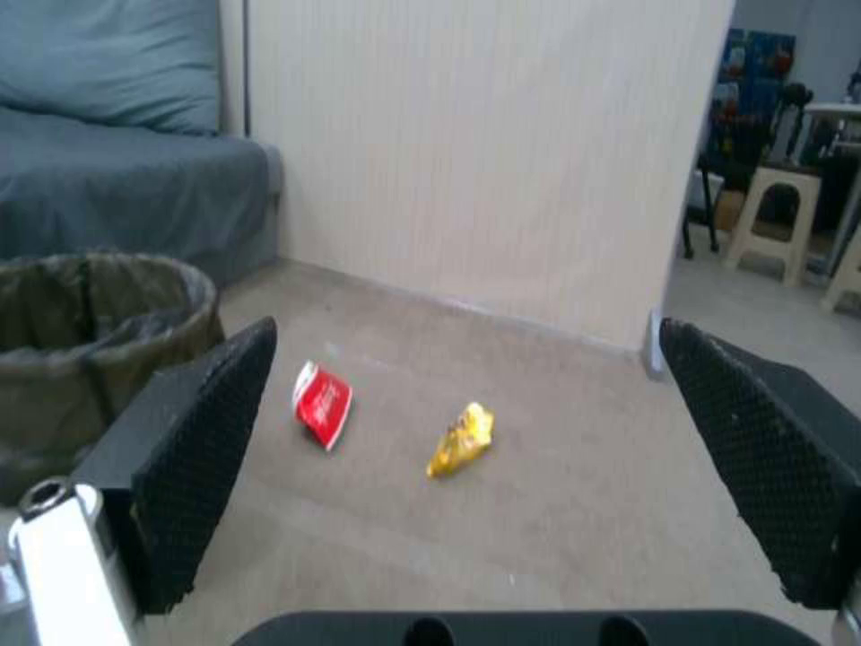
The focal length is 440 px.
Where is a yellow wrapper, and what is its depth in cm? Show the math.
Pixel: (467, 436)
Endpoints: (436, 476), (489, 411)
Size in pixels = √((489 − 436)² + (476 − 411)²) = 84 px
Actual size ≈ 15.8 cm
Depth = focal length × actual size ÷ size in pixels = 440 × 15.8 ÷ 84 = 82.8 cm
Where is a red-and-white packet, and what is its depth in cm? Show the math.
Pixel: (321, 396)
Endpoints: (294, 390), (343, 421)
Size in pixels = √((343 − 294)² + (421 − 390)²) = 58 px
Actual size ≈ 9.5 cm
Depth = focal length × actual size ÷ size in pixels = 440 × 9.5 ÷ 58 = 72.1 cm
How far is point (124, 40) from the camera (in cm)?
118.0
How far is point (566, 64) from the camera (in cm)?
113.6
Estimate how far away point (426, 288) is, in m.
1.413
